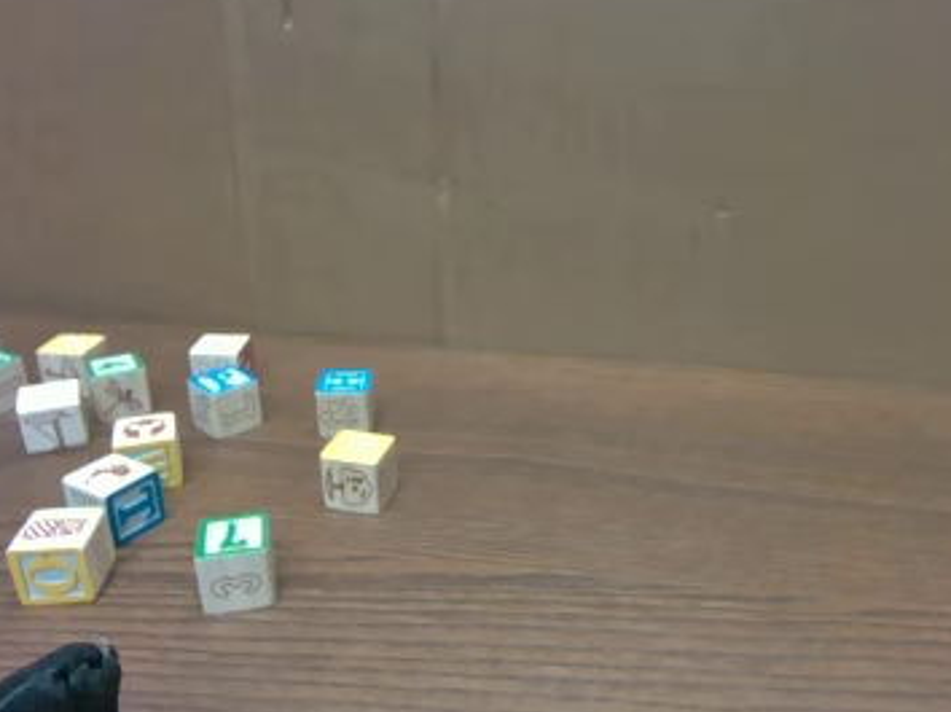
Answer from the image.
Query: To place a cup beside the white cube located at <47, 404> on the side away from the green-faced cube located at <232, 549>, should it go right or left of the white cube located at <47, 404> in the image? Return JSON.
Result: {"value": "left"}
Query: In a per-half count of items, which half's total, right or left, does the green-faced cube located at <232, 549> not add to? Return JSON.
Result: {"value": "right"}
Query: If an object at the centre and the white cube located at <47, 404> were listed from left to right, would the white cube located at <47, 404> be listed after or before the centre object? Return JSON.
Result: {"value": "before"}
